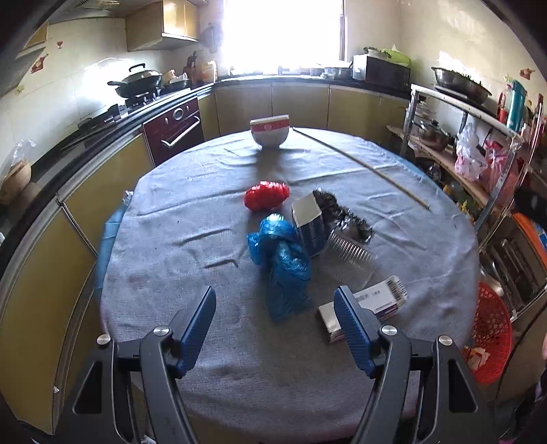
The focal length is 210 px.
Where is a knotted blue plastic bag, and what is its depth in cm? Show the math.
Pixel: (274, 247)
Endpoints: (266, 217), (297, 311)
Size in the image = sqrt((297 - 266)**2 + (311 - 217)**2) = 99 px
Real size ~ 13.0 cm
Distance from the camera = focal length * real size / size in the image = 210 * 13.0 / 99 = 27.6 cm
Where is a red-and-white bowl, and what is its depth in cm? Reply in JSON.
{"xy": [270, 131], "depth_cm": 53.2}
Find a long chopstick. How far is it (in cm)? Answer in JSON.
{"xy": [363, 164], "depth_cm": 53.2}
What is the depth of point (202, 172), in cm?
51.6
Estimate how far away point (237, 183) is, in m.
0.466
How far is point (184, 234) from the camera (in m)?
0.357
